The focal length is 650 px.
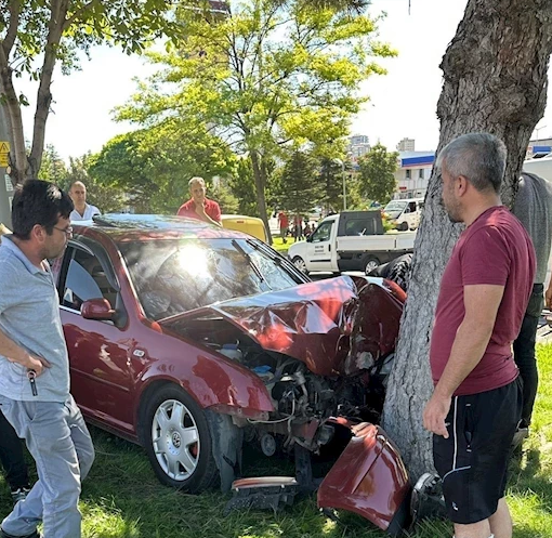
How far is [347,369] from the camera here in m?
4.07

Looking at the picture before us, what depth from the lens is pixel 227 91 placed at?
21822 millimetres

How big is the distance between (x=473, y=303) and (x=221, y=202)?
4845 cm

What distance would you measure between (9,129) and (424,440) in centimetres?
540

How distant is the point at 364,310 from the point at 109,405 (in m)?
1.87

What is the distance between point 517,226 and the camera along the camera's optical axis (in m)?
2.49

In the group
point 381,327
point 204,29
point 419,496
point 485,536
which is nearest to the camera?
point 485,536

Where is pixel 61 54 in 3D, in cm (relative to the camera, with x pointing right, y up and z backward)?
(-284, 282, -868)

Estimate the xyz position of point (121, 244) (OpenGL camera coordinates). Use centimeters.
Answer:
(-115, 18, -480)

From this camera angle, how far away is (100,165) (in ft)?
180

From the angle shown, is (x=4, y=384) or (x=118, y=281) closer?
(x=4, y=384)

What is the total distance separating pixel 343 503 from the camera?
3.28 metres

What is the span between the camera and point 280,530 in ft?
11.4

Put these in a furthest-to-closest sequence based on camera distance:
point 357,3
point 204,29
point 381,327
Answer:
1. point 204,29
2. point 357,3
3. point 381,327

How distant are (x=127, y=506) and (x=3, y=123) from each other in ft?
16.0

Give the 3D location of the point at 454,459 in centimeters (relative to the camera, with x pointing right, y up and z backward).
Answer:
(69, -74, -252)

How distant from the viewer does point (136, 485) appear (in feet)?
13.5

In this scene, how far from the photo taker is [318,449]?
12.3 ft

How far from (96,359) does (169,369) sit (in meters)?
0.80

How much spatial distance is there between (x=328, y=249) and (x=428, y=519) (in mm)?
15075

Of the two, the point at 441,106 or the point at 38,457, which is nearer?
the point at 38,457

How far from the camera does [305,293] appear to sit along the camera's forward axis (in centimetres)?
431

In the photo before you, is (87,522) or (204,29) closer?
(87,522)
